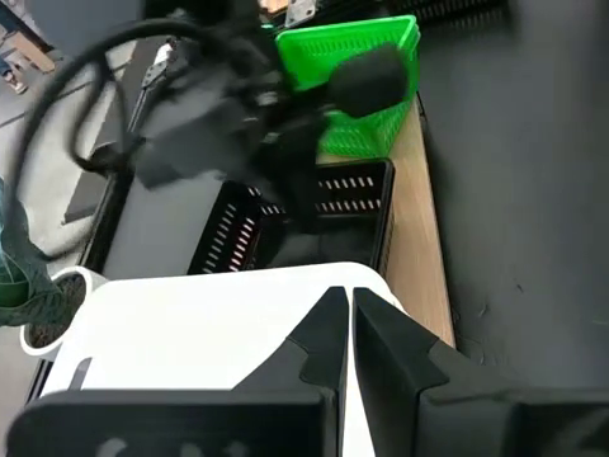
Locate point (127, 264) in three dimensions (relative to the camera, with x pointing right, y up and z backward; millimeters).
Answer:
(-225, -46, -526)

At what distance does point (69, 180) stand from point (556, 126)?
2.661m

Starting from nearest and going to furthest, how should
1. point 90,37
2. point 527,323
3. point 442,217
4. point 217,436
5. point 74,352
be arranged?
point 217,436 < point 90,37 < point 74,352 < point 527,323 < point 442,217

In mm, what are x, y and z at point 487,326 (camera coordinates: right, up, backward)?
(136, -73, -300)

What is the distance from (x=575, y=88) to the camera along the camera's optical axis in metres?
0.369

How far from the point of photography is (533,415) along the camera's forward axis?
3.5 cm

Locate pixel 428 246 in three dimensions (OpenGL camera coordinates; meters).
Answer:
(0.094, -0.014, -0.311)

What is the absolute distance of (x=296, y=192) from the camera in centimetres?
27.3

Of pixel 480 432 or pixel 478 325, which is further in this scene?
pixel 478 325

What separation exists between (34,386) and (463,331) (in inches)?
18.70

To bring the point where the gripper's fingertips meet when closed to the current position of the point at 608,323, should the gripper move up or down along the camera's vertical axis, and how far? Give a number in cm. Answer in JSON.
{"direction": "down", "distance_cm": 4.3}

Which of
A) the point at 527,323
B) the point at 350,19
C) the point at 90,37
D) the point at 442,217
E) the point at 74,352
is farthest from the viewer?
the point at 350,19

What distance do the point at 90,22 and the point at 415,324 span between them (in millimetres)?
173

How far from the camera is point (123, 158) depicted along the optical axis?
8.46 inches

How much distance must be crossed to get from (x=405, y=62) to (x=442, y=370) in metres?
0.189

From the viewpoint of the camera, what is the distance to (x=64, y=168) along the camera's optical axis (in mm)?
2574

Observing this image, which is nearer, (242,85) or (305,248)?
(242,85)

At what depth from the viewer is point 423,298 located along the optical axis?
0.290 metres

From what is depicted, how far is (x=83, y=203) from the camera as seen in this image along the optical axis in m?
2.239

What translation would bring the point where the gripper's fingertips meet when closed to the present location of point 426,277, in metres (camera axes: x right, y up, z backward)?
(0.077, -0.016, -0.189)

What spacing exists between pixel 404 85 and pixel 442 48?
12.32 inches

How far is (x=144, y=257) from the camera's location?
0.519 meters

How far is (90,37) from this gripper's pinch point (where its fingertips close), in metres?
0.154

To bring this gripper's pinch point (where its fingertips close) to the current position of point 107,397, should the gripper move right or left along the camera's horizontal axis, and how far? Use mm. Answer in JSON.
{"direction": "left", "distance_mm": 29}

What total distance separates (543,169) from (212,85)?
0.289 m

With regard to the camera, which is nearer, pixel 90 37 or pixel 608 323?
pixel 90 37

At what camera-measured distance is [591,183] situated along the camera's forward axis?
31.9cm
